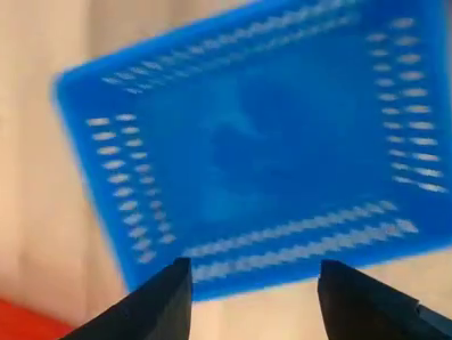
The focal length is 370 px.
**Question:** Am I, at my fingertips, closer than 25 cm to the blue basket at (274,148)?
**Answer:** yes

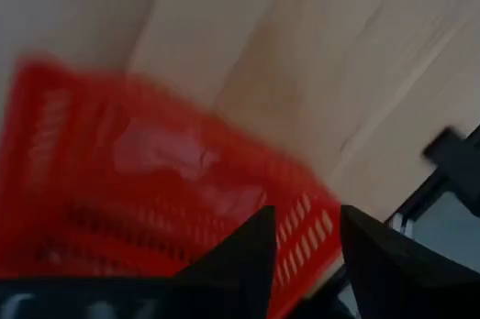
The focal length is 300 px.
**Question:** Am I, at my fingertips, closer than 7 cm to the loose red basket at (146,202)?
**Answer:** no

